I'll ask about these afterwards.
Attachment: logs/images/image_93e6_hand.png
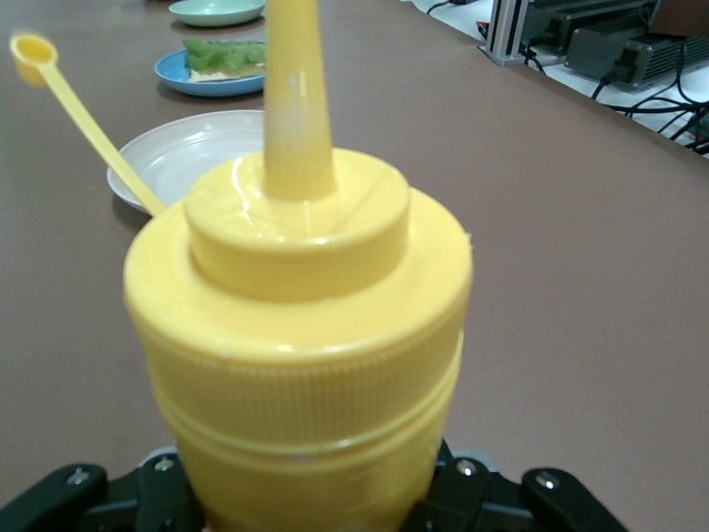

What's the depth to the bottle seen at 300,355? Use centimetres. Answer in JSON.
{"result_cm": 7}
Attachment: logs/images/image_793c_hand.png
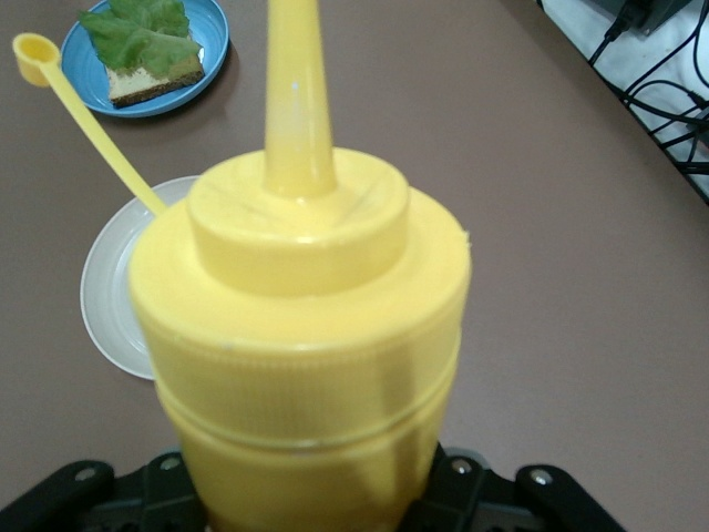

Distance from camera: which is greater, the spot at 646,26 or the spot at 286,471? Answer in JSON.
{"result": "spot at 646,26"}
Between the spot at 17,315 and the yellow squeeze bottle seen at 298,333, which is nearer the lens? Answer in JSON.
{"result": "yellow squeeze bottle seen at 298,333"}
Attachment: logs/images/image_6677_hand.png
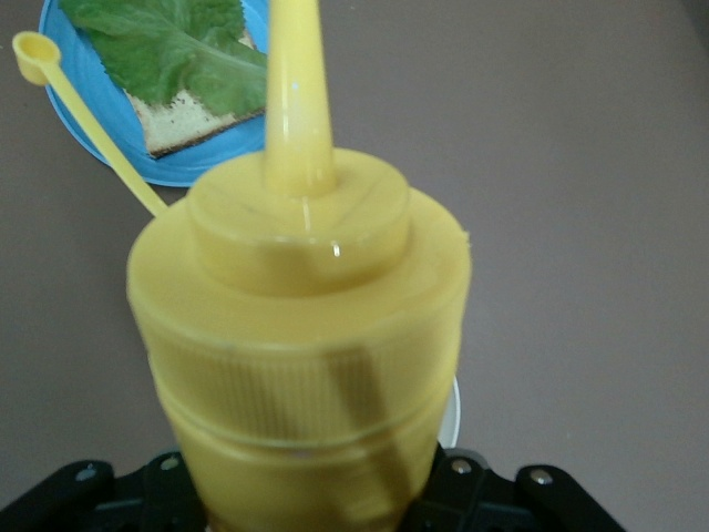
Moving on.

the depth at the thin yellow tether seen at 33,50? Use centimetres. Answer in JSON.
{"result_cm": 31}
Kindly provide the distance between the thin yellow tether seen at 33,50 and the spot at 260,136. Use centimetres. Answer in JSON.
{"result_cm": 17}
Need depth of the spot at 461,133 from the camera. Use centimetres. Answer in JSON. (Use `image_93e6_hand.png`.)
{"result_cm": 48}
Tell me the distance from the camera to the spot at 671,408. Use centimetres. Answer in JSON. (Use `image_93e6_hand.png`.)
{"result_cm": 23}
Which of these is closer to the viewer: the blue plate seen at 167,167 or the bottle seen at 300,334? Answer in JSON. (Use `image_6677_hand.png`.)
{"result": "bottle"}
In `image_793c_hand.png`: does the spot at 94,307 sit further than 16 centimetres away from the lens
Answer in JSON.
{"result": true}
